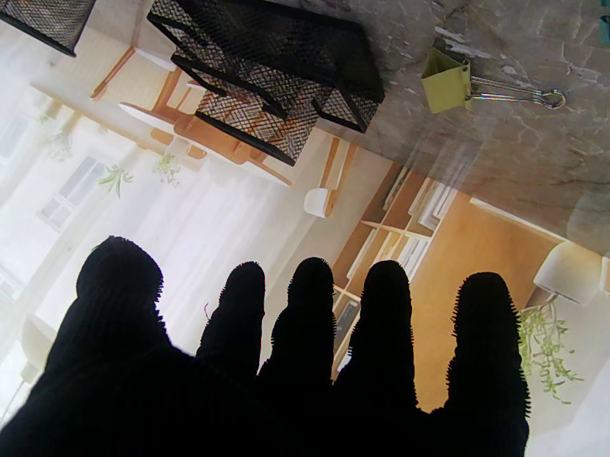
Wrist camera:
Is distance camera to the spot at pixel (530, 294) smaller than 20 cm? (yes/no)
No.
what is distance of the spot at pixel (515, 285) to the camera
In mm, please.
~511 mm.
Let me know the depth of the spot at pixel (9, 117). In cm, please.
~72.5 cm.
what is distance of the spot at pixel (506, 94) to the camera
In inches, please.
~9.2 in.
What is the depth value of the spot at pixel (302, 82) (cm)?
~29.4 cm.
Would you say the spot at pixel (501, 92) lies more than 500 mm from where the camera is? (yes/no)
No.
